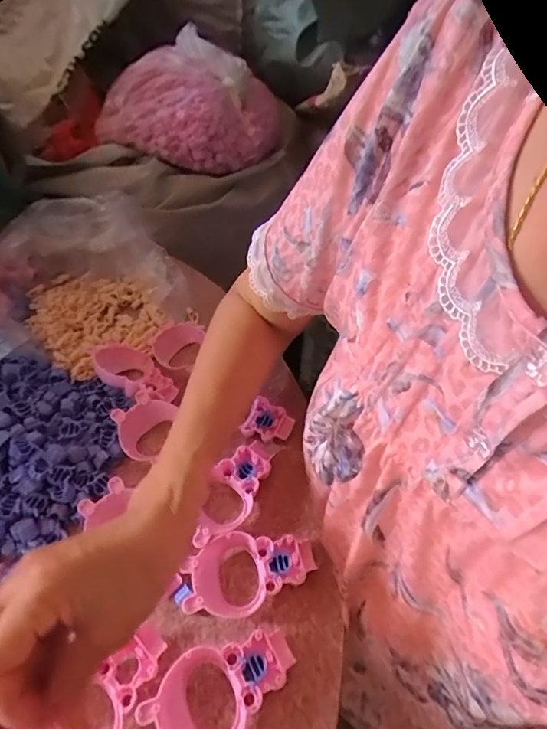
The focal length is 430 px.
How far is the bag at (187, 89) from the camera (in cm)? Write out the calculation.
Edges: (96, 121), (279, 120)
Physical span ≈ 30.6 cm
Apparent span = √((279 - 96)² + (121 - 120)²) = 183 px
Depth = focal length · physical span / apparent span = 430 · 30.6 / 183 = 71.9 cm
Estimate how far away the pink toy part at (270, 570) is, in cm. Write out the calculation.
Edges: (186, 614), (307, 539)
Physical span ≈ 11.3 cm
Apparent span = √((307 - 186)² + (614 - 539)²) = 142 px
Depth = focal length · physical span / apparent span = 430 · 11.3 / 142 = 34.2 cm
